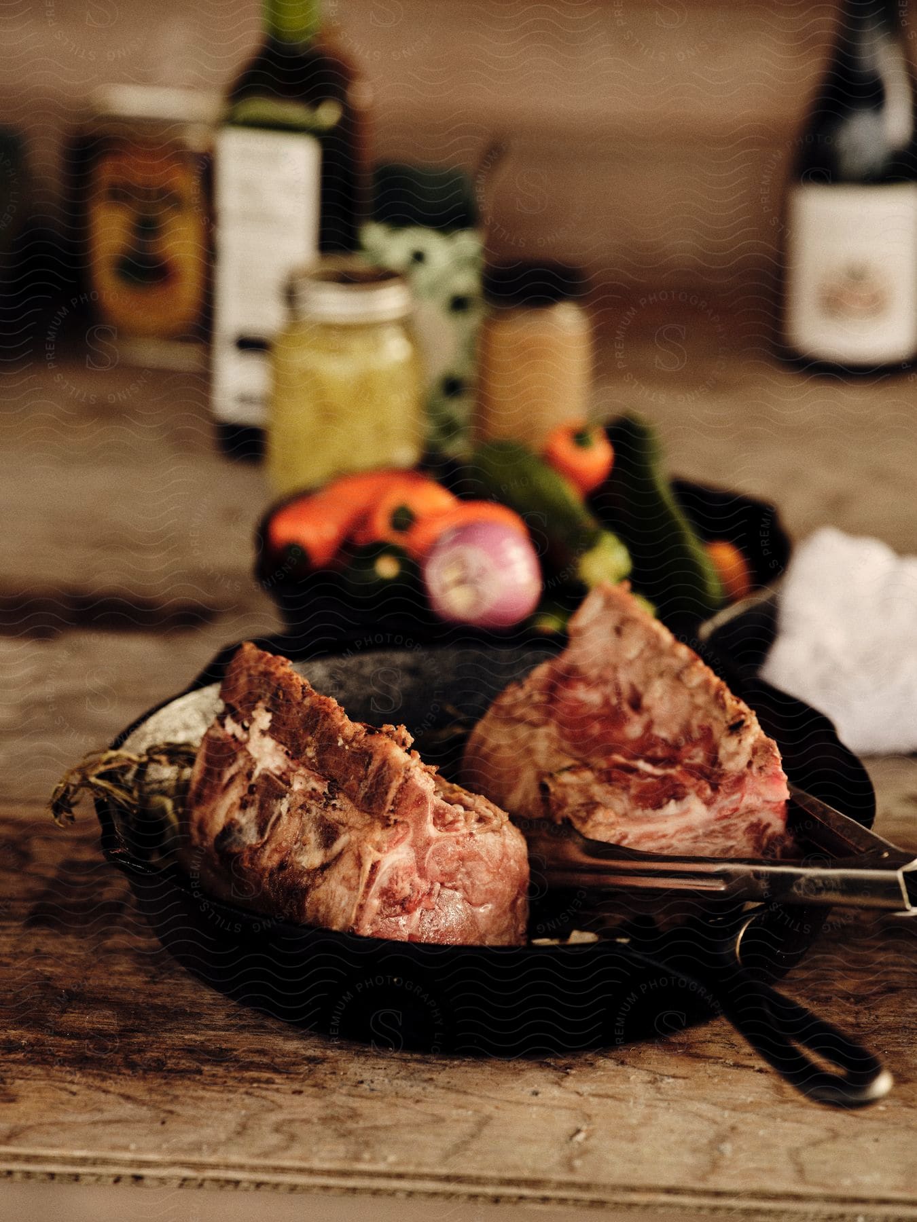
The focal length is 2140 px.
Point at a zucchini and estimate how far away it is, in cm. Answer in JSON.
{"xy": [657, 525], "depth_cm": 115.1}
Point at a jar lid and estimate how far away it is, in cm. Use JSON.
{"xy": [348, 292], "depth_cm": 121.8}
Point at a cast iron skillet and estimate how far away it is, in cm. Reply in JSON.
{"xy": [513, 977], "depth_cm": 78.5}
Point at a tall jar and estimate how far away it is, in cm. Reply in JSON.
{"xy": [344, 378], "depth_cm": 125.0}
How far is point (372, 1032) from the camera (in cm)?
82.4
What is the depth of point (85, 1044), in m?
0.841
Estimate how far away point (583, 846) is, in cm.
82.3
